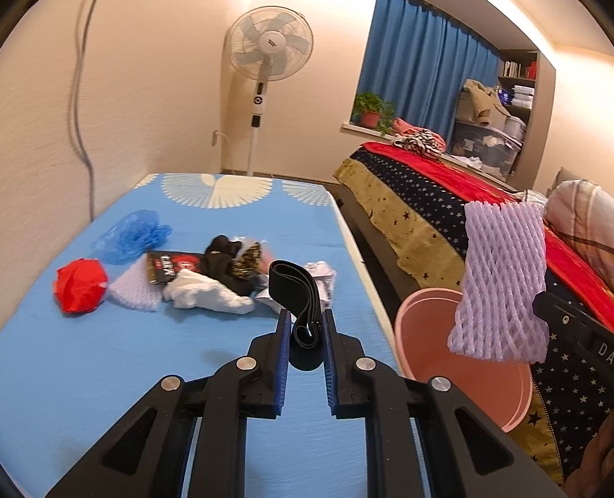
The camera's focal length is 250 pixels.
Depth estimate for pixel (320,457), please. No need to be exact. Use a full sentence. Pixel (320,457) is at a depth of 13cm.
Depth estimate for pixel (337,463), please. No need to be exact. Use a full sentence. Pixel (337,463) is at a depth of 13cm.
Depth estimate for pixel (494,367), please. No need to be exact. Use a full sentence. Pixel (494,367) is at a depth of 29cm.
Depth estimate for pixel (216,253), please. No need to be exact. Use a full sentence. Pixel (216,253) is at a depth of 26cm.
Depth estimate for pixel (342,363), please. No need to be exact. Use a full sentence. Pixel (342,363) is at a depth of 8cm.
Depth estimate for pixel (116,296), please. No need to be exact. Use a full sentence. Pixel (116,296) is at a depth of 20cm.
